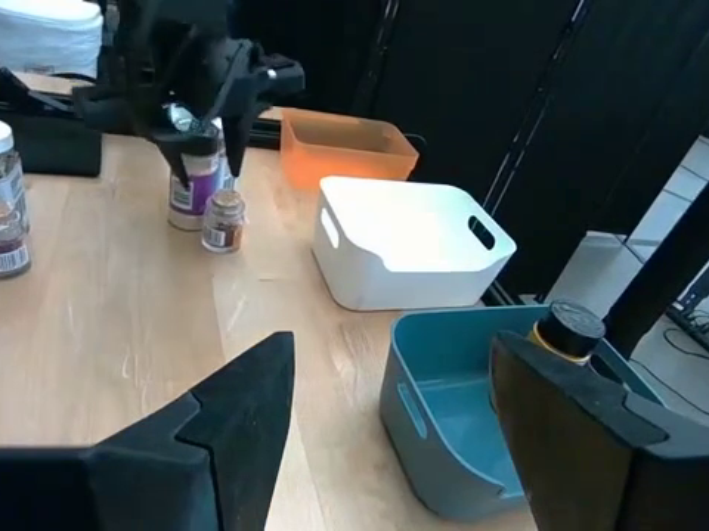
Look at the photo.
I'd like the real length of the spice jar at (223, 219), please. around 6.2cm
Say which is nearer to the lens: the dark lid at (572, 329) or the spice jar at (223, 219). the dark lid
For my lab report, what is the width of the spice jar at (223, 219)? around 4.0cm
